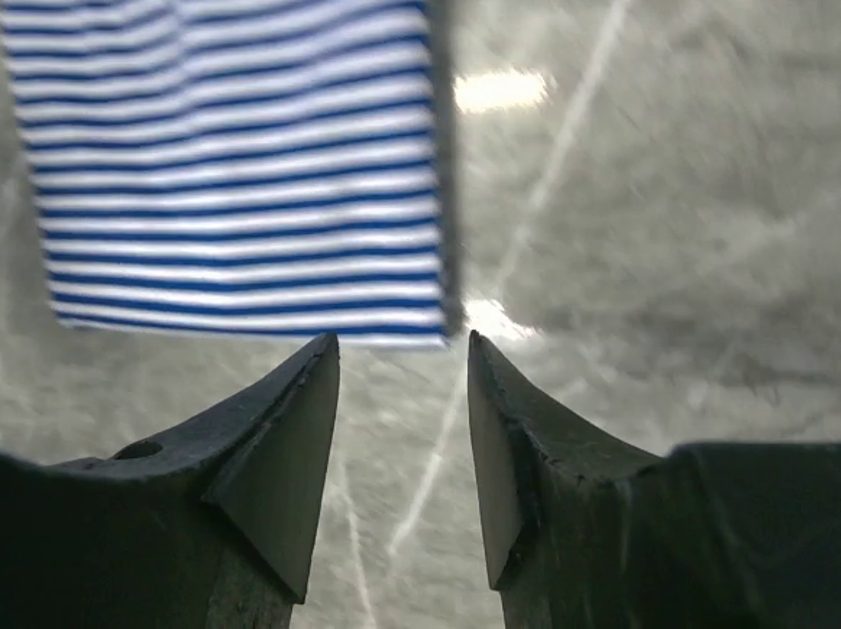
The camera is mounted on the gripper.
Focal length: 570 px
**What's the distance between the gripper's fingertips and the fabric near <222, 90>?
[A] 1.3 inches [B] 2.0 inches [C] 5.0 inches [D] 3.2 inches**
C

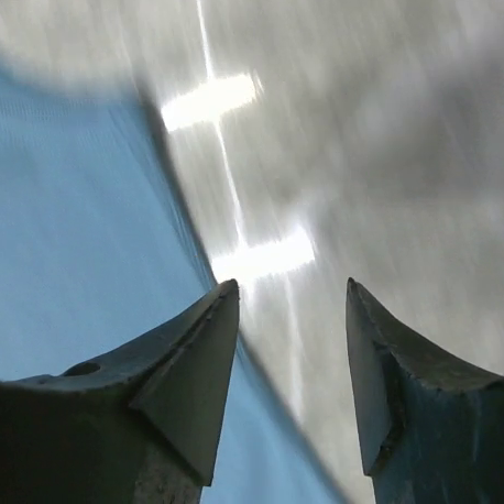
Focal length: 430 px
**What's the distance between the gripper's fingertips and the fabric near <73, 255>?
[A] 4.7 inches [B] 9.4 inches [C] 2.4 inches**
A

